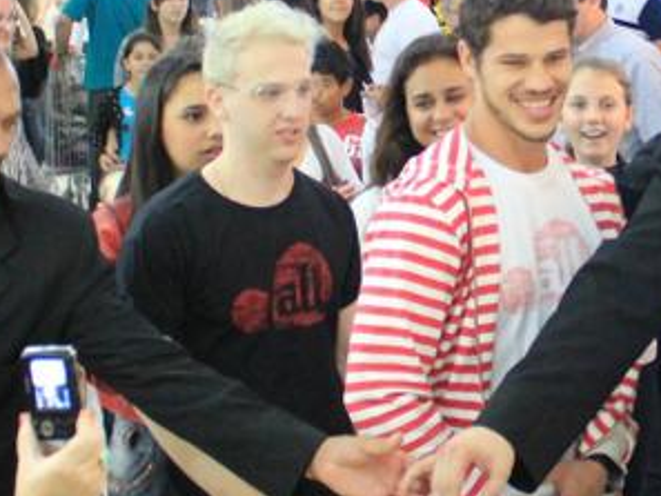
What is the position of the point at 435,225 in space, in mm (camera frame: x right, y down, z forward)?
(171, -37, 3351)

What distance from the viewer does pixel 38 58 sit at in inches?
489

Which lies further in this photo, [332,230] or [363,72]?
[363,72]

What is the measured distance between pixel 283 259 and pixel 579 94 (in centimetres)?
156

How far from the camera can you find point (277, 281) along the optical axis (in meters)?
3.66

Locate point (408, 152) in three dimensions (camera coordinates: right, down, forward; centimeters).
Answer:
(18, -22, 476)

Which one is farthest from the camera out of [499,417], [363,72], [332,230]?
[363,72]

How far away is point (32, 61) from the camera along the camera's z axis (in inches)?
482

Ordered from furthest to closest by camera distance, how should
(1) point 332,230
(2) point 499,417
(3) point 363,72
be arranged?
(3) point 363,72
(1) point 332,230
(2) point 499,417

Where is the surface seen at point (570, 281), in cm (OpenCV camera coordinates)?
(40, 6, 341)

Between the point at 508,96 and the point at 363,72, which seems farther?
the point at 363,72

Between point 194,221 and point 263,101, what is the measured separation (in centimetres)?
24

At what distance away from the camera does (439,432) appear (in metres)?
3.35

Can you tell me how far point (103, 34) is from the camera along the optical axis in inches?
522

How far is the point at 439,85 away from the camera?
15.4 feet

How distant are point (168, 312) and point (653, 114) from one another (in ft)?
12.5

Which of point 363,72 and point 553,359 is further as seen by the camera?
point 363,72

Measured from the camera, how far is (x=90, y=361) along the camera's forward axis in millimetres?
3473

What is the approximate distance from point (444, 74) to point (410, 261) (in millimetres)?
1436

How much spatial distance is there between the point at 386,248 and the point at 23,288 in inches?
23.6

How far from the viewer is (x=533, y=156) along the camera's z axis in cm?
350

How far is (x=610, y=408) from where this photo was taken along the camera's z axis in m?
3.56

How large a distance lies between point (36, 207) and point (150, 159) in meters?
0.89
